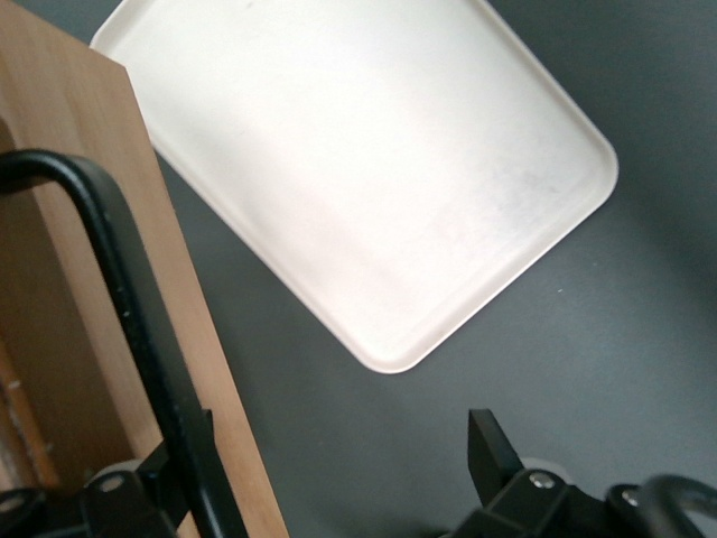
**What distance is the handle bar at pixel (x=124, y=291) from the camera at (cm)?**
about 10.1 cm

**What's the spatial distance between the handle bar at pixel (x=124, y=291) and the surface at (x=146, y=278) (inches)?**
about 0.3 in

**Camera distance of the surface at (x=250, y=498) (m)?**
about 0.193 m

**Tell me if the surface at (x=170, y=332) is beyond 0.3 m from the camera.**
no

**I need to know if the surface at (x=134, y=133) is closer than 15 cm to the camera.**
no

